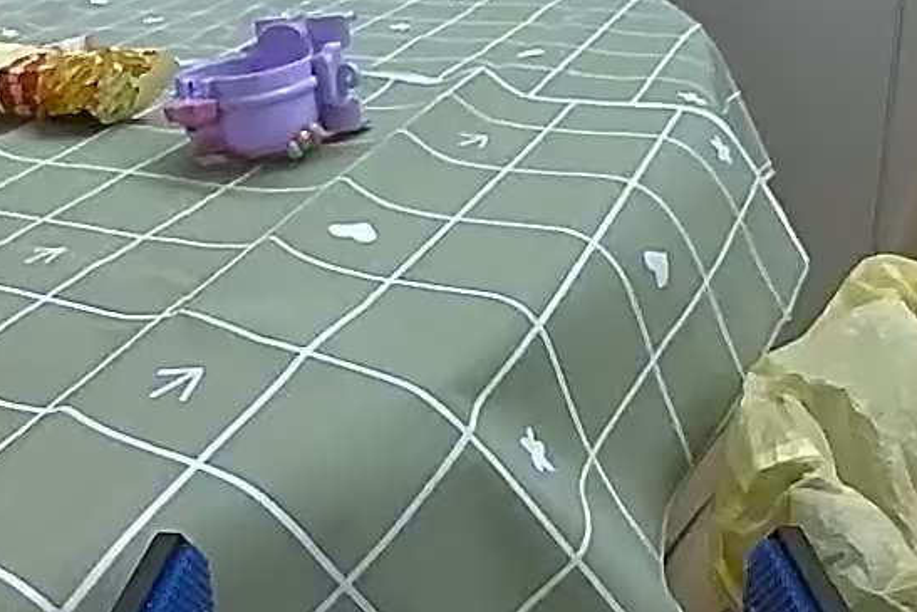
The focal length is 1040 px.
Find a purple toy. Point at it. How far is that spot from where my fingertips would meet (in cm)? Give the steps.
Where the fingertips would meet: at (486, 578), depth: about 12.9 cm
Purple toy: at (274, 99), depth: about 37.7 cm
Forward = object depth - fingertip depth = 37.7 - 12.9 = 24.8 cm
Right of the fingertips: about -7.7 cm
Down from the fingertips: about -10.8 cm
Distance = sqrt(forward^2 + right^2 + down^2) = sqrt(24.8^2 + (-7.7)^2 + (-10.8)^2) = 28.1 cm
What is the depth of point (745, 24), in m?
1.344
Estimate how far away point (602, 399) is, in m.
0.312
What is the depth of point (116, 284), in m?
0.304
